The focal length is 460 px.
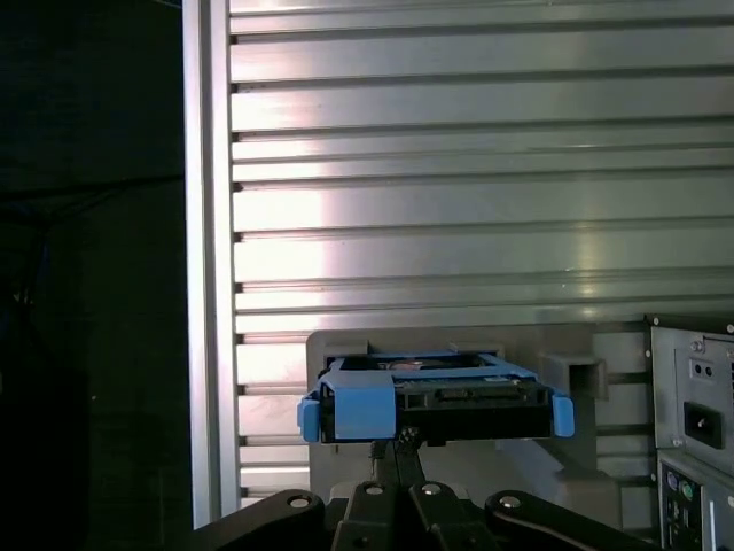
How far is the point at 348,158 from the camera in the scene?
14.00 inches

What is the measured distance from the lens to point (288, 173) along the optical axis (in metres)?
0.357

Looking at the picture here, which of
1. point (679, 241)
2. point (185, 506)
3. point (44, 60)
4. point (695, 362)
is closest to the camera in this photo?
point (695, 362)

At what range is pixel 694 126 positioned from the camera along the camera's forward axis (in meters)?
0.350

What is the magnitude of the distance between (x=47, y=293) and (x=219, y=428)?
3.555 ft

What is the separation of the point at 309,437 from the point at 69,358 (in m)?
1.225

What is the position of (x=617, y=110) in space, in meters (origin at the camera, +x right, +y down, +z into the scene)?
(0.197, -0.133, 0.351)

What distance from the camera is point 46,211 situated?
44.16 inches

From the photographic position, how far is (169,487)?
114.0 centimetres

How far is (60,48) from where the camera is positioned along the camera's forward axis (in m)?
1.222

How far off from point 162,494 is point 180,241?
642 millimetres

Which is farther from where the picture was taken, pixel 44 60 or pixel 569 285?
pixel 44 60

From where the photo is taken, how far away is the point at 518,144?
35.3cm

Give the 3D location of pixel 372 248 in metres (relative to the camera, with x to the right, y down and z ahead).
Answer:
(0.005, -0.026, 0.353)

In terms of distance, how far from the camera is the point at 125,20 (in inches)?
48.18

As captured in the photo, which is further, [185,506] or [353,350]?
[185,506]

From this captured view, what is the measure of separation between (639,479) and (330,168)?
338 mm

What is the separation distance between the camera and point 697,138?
0.350 meters

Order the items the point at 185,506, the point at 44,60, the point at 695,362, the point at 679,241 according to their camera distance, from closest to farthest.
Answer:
1. the point at 695,362
2. the point at 679,241
3. the point at 185,506
4. the point at 44,60

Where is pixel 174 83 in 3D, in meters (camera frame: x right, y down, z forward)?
(-0.508, -0.529, 1.202)

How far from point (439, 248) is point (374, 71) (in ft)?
0.486

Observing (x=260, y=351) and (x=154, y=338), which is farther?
(x=154, y=338)

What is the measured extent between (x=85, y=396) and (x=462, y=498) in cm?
129.0
